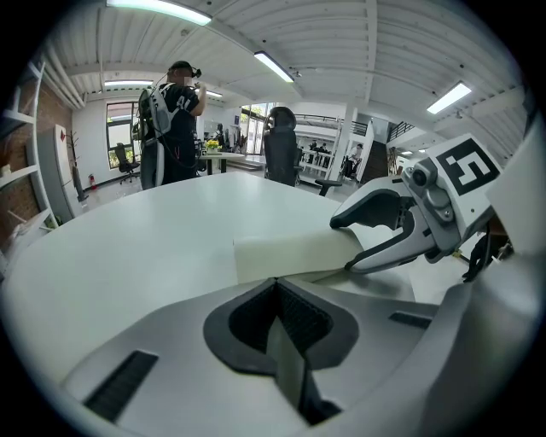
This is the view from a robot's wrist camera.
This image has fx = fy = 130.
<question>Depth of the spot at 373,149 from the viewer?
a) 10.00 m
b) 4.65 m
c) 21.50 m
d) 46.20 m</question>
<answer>b</answer>
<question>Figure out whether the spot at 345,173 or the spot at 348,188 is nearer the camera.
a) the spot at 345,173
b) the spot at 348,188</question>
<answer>b</answer>
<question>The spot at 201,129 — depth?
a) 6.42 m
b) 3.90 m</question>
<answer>b</answer>
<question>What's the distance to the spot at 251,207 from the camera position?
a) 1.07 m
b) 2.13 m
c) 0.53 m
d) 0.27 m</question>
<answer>d</answer>
